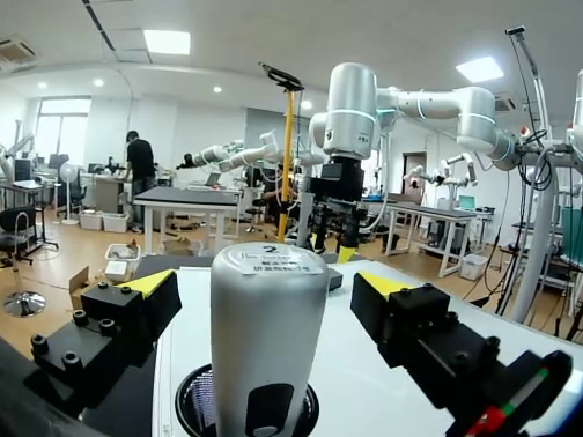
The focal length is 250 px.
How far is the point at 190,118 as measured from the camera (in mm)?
4321

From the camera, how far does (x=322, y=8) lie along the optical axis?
1.65 m

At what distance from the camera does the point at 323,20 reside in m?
1.84

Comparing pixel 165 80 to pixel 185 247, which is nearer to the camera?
pixel 185 247

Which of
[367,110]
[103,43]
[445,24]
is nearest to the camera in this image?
[367,110]

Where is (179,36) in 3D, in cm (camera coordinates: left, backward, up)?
(129.4, -207.8, 214.1)

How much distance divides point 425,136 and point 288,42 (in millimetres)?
4872

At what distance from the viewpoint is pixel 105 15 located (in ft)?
4.25

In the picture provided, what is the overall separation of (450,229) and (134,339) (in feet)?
10.29

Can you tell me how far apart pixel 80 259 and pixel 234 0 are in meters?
2.97

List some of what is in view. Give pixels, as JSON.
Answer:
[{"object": "probe", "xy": [267, 342]}]

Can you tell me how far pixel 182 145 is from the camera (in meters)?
4.36

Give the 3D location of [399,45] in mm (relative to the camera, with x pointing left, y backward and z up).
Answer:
(-1307, -2079, 1905)

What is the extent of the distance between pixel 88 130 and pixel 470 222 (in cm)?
695.6

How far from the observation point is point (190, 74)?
3.15m

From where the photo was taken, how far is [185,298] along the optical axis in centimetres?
39.4

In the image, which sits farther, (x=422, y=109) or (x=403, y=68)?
(x=403, y=68)

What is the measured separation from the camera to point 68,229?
239.5cm
